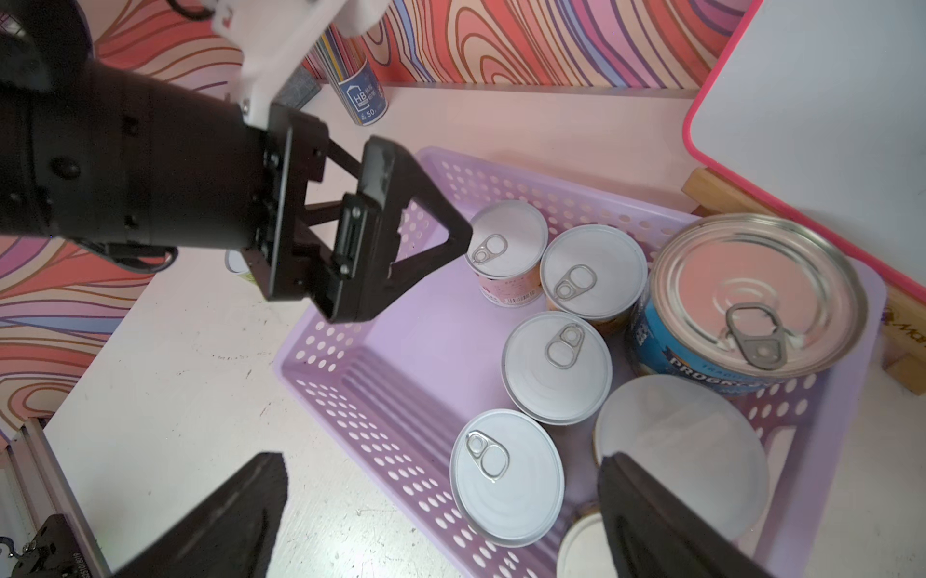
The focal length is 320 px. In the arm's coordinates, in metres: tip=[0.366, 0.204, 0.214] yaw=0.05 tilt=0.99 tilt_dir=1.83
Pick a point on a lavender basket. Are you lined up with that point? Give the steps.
Lavender basket: pixel (393, 380)
Spot straight below the gripper: (513, 474)
Gap right in the picture ≈ -0.125 m
Gap up in the picture ≈ 0.080 m
Picture right, in the arm's axes = (cos(yaw), sin(yaw)) = (cos(0.05), sin(0.05)) = (0.999, 0.050)
Picture up, in the arm's axes = (-sin(yaw), cos(yaw)) = (-0.050, 0.999)
Move = gap right · picture right + gap up · picture up = -0.125 · (0.999, 0.050) + 0.080 · (-0.050, 0.999) = (-0.129, 0.074) m
Goal = tip + move = (0.366, 0.204) + (-0.129, 0.074) = (0.237, 0.278) m
Length of the move = √((-0.129)² + 0.074²) = 0.149 m
Lined up (within 0.02 m)? 0.149 ≥ 0.02, so no
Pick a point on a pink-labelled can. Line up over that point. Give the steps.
Pink-labelled can: pixel (509, 225)
Spot straight below the gripper: (513, 474)
Gap right in the picture ≈ 0.013 m
Gap up in the picture ≈ 0.186 m
Picture right, in the arm's axes = (cos(yaw), sin(yaw)) = (cos(0.05), sin(0.05)) = (0.999, 0.050)
Picture up, in the arm's axes = (-sin(yaw), cos(yaw)) = (-0.050, 0.999)
Move = gap right · picture right + gap up · picture up = 0.013 · (0.999, 0.050) + 0.186 · (-0.050, 0.999) = (0.004, 0.186) m
Goal = tip + move = (0.366, 0.204) + (0.004, 0.186) = (0.370, 0.390) m
Length of the move = √(0.004² + 0.186²) = 0.186 m
Lined up before moving (within 0.02 m)? 0.186 ≥ 0.02, so no
